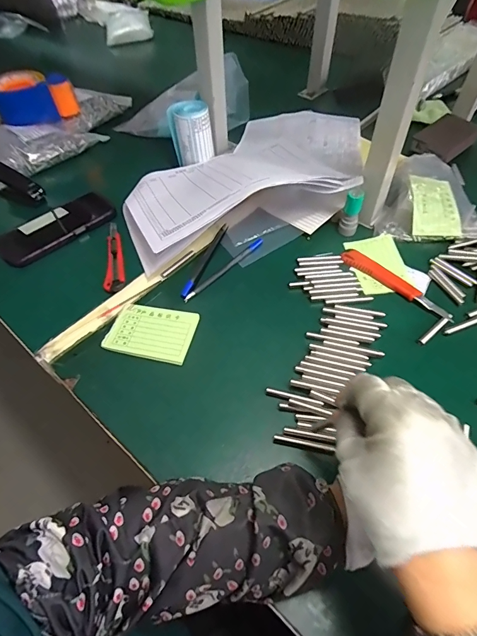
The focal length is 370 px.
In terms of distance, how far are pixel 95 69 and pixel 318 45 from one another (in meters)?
0.98

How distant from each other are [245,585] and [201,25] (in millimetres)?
649

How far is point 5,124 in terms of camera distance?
691 millimetres

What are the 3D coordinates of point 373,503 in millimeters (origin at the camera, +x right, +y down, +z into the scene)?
(73, 101, 201)

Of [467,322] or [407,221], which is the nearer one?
[467,322]

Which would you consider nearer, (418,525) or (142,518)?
(418,525)

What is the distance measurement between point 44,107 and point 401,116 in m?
0.64

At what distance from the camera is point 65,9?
1.38 m

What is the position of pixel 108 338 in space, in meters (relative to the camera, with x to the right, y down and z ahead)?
(-0.150, 0.024, 0.428)

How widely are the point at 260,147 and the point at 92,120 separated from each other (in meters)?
0.37

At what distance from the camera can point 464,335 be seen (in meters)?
0.42

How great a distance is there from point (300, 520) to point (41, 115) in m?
0.81

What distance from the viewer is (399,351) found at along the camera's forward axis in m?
0.41

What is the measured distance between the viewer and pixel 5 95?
2.216ft

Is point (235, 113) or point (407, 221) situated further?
point (235, 113)

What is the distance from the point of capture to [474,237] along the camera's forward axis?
50.7cm

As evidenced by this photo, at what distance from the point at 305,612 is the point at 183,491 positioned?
0.424 feet

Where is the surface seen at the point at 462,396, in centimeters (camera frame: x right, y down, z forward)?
(22.6, 7.9, 37.5)

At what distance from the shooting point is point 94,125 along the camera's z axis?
0.76m

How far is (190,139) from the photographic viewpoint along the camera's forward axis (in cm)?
59.3

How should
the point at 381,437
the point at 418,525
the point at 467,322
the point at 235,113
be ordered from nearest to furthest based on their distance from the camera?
the point at 418,525
the point at 381,437
the point at 467,322
the point at 235,113

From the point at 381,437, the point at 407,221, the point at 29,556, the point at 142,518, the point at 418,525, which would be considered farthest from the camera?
the point at 407,221

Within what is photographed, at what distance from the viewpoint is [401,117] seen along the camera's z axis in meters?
0.42
